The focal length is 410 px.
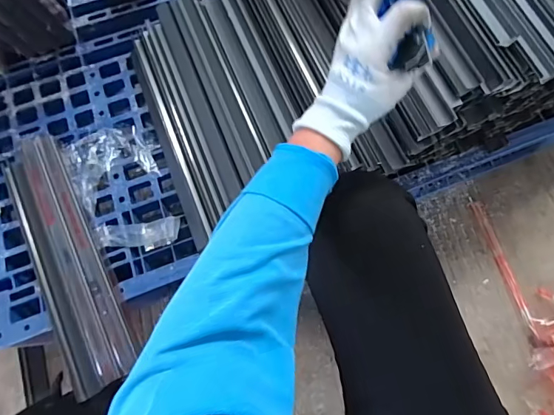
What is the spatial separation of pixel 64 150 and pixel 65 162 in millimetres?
30

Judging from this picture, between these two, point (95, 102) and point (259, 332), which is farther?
point (95, 102)

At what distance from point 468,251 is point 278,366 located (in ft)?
2.12

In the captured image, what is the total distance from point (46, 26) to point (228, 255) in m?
0.72

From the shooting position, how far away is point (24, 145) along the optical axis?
2.616 ft

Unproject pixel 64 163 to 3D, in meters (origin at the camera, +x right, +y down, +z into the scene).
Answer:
(-0.380, -0.086, 0.784)

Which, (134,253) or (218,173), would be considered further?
(134,253)

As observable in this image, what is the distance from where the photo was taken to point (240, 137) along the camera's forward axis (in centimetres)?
63.4

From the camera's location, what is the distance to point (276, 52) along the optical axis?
1.998 feet

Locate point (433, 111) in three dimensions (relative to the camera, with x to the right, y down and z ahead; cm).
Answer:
(19.4, -11.9, 48.3)

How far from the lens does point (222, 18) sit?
2.178ft

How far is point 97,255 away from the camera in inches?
27.89

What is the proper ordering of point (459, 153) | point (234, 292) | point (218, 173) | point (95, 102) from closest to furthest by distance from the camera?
point (234, 292) < point (218, 173) < point (459, 153) < point (95, 102)

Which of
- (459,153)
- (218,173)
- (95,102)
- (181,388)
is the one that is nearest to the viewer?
(181,388)

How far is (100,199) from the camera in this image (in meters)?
0.77

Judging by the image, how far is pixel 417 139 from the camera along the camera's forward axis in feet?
1.63

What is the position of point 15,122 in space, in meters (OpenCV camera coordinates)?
(-0.492, -0.167, 0.820)

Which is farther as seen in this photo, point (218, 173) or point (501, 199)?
point (501, 199)

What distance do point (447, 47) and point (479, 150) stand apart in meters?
0.30

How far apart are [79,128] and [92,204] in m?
0.16

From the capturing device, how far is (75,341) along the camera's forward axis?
27.24 inches

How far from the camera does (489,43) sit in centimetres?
48.1
